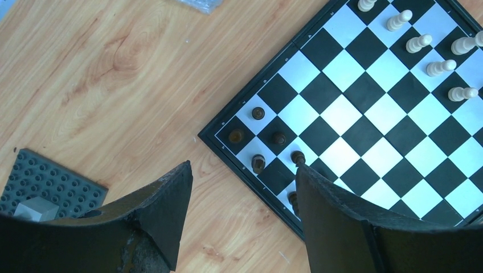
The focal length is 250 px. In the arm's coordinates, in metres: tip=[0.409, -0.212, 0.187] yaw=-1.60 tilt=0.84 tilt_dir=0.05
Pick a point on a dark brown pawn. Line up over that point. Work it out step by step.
Dark brown pawn: at (257, 159)
Going straight down, the gripper lands at: (254, 147)
Gap right in the picture ≈ 0.003 m
Gap up in the picture ≈ -0.014 m
Picture right, in the arm's axes = (cos(yaw), sin(yaw)) = (cos(-1.60), sin(-1.60)) = (-0.029, -1.000)
Picture up, in the arm's axes = (-sin(yaw), cos(yaw)) = (1.000, -0.029)
Move = gap right × picture right + gap up × picture up = 0.003 × (-0.029, -1.000) + (-0.014) × (1.000, -0.029) = (-0.014, -0.003) m
Goal = tip + move = (0.409, -0.212) + (-0.014, -0.003) = (0.395, -0.215) m
Distance to move = √((-0.014)² + (-0.003)²) = 0.014 m
Lined up already (within 0.02 m)? 0.014 < 0.02, so yes
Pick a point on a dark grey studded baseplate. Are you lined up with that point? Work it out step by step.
Dark grey studded baseplate: at (39, 178)
Going straight down, the gripper lands at: (254, 147)
Gap right in the picture ≈ -0.291 m
Gap up in the picture ≈ -0.049 m
Picture right, in the arm's axes = (cos(yaw), sin(yaw)) = (cos(-1.60), sin(-1.60)) = (-0.029, -1.000)
Picture up, in the arm's axes = (-sin(yaw), cos(yaw)) = (1.000, -0.029)
Move = gap right × picture right + gap up × picture up = -0.291 × (-0.029, -1.000) + (-0.049) × (1.000, -0.029) = (-0.041, 0.292) m
Goal = tip + move = (0.409, -0.212) + (-0.041, 0.292) = (0.368, 0.080) m
Distance to move = √((-0.041)² + 0.292²) = 0.295 m
Lined up (within 0.02 m)? 0.295 ≥ 0.02, so no
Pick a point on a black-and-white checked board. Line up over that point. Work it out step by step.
Black-and-white checked board: at (346, 93)
Going straight down, the gripper lands at: (254, 147)
Gap right in the picture ≈ 0.107 m
Gap up in the picture ≈ 0.065 m
Picture right, in the arm's axes = (cos(yaw), sin(yaw)) = (cos(-1.60), sin(-1.60)) = (-0.029, -1.000)
Picture up, in the arm's axes = (-sin(yaw), cos(yaw)) = (1.000, -0.029)
Move = gap right × picture right + gap up × picture up = 0.107 × (-0.029, -1.000) + 0.065 × (1.000, -0.029) = (0.062, -0.109) m
Goal = tip + move = (0.409, -0.212) + (0.062, -0.109) = (0.471, -0.321) m
Distance to move = √(0.062² + (-0.109)²) = 0.125 m
Lined up already (within 0.02 m)? 0.125 ≥ 0.02, so no
